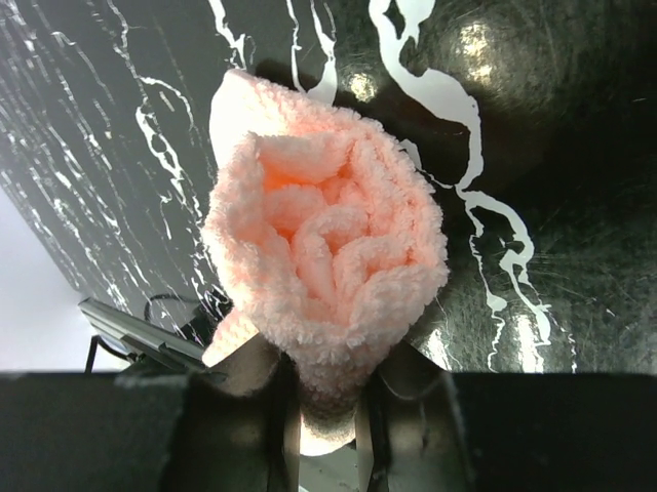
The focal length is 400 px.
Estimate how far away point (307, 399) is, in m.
0.10
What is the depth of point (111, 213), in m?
0.34
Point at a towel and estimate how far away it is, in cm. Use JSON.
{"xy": [322, 236], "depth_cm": 11.4}
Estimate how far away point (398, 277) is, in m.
0.10
